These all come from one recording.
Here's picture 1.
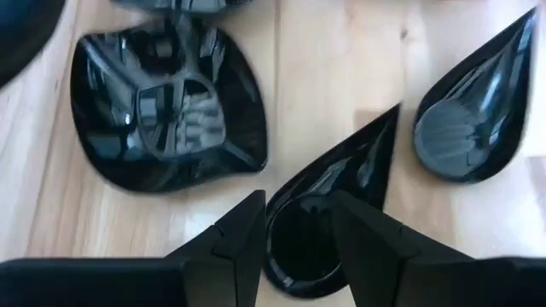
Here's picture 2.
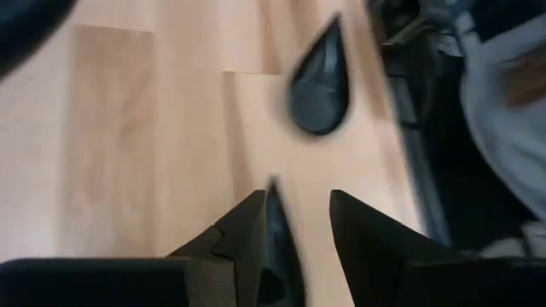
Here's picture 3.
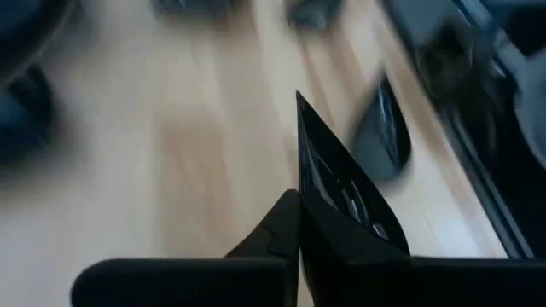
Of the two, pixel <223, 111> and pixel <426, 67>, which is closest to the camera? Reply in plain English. It's pixel <223, 111>.
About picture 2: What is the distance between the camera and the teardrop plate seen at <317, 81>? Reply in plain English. It's about 20.2 centimetres away.
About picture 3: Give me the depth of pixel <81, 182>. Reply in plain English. 16.9 centimetres, roughly.
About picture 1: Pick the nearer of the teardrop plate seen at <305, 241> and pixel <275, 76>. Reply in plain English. The teardrop plate seen at <305, 241> is nearer the lens.
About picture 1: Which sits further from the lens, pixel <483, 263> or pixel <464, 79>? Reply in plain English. The more distant is pixel <464, 79>.
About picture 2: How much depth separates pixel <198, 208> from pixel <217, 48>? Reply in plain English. The gap is 3.3 centimetres.
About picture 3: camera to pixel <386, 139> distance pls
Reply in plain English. Approximately 20.4 centimetres.
